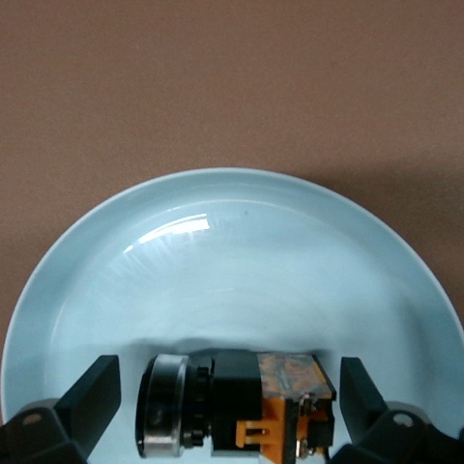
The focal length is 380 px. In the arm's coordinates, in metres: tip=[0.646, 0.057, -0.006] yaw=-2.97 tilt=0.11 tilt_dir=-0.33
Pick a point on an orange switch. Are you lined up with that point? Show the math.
Orange switch: pixel (260, 401)
Going straight down, the gripper lands at: (229, 377)
Offset right in the image ≈ 0.017 m
Offset up in the image ≈ 0.008 m (measured in the arm's xy plane; from this camera angle, the point appears below the landing spot)
Image right, in the arm's axes = (cos(yaw), sin(yaw)) = (cos(-2.97), sin(-2.97)) = (-0.985, -0.171)
Image up, in the arm's axes = (-sin(yaw), cos(yaw)) = (0.171, -0.985)
Move = offset right * image right + offset up * image up = 0.017 * (-0.985, -0.171) + 0.008 * (0.171, -0.985) = (-0.015, -0.011) m
Target = tip + move = (0.646, 0.057) + (-0.015, -0.011) = (0.631, 0.046) m
Distance to move = sqrt((-0.015)^2 + (-0.011)^2) = 0.019 m
Lined up (within 0.02 m)? 0.019 < 0.02, so yes
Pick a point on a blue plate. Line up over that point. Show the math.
Blue plate: pixel (231, 260)
Going straight down, the gripper lands at: (229, 377)
Offset right in the image ≈ 0.003 m
Offset up in the image ≈ 0.053 m
Image right, in the arm's axes = (cos(yaw), sin(yaw)) = (cos(-2.97), sin(-2.97)) = (-0.985, -0.171)
Image up, in the arm's axes = (-sin(yaw), cos(yaw)) = (0.171, -0.985)
Move = offset right * image right + offset up * image up = 0.003 * (-0.985, -0.171) + 0.053 * (0.171, -0.985) = (0.006, -0.053) m
Target = tip + move = (0.646, 0.057) + (0.006, -0.053) = (0.652, 0.004) m
Distance to move = sqrt(0.006^2 + (-0.053)^2) = 0.053 m
Lined up before the move (within 0.02 m)? 0.053 >= 0.02, so no
